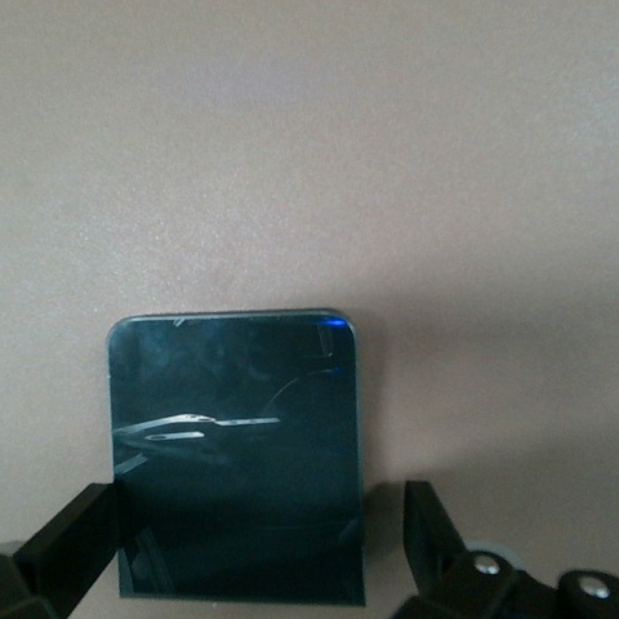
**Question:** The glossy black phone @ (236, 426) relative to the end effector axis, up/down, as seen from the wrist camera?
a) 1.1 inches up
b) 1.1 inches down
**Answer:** a

